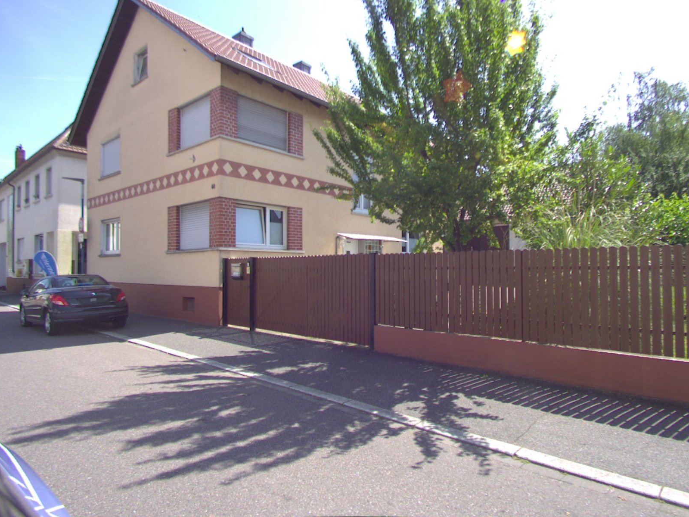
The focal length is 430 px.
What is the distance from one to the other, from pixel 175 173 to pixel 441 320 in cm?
934

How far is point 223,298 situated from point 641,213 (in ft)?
30.1

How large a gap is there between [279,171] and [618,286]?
9.57 meters

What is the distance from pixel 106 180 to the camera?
16059 mm

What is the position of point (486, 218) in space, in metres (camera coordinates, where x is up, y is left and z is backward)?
(0.59, -2.16, -6.45)

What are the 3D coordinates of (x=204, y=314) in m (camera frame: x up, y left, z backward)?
(-1.42, 3.63, -11.32)

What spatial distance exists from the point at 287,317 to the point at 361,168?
3.38 m

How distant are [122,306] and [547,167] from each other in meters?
10.3

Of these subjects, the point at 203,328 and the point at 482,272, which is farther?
the point at 203,328

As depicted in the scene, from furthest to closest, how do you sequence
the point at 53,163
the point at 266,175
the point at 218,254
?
the point at 53,163 → the point at 266,175 → the point at 218,254

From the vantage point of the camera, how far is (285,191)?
41.4 ft

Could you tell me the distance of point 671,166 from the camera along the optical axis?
18.8m

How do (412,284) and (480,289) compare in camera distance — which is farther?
(412,284)

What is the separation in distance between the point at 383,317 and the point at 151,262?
30.0 feet

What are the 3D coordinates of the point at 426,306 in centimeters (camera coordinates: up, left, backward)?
(-73, -129, -667)

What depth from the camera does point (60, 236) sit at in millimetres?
20753

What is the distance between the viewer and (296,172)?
510 inches

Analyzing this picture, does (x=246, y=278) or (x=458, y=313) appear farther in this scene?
(x=246, y=278)

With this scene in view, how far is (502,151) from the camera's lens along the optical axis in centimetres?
565

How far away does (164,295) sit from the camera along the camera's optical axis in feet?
42.3

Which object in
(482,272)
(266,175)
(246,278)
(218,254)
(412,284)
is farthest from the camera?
(266,175)

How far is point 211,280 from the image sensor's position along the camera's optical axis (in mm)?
11195

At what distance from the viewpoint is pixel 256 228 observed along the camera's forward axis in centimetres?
1228
